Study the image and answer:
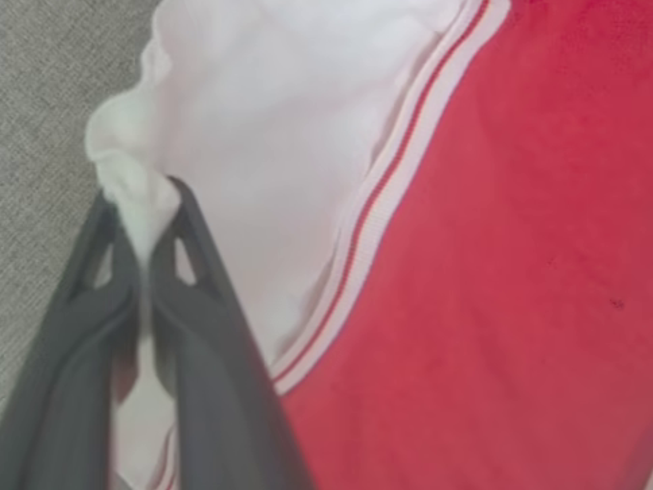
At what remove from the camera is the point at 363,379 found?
0.692ft

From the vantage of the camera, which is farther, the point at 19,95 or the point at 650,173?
the point at 650,173

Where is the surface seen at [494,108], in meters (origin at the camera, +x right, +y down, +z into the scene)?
(0.049, -0.041, 0.205)

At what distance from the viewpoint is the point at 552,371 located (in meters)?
0.219

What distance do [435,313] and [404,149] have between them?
1.95 inches

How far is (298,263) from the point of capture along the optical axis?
0.628 ft

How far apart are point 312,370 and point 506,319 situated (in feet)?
0.193

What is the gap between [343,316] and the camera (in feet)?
0.679

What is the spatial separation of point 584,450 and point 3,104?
0.204 metres

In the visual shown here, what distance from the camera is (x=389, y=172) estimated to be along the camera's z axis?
0.202m

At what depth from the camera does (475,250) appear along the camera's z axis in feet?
0.693

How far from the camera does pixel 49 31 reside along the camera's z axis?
7.53 inches

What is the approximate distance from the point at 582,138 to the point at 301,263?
0.091 meters

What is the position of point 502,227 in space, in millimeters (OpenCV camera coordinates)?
(51, -6, 212)

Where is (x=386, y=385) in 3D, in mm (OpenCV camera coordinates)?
(17, 40, 212)

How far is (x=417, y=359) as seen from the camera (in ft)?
0.697

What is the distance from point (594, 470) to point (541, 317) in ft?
0.155

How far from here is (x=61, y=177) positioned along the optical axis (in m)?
0.196

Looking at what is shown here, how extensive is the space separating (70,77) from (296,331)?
0.339ft
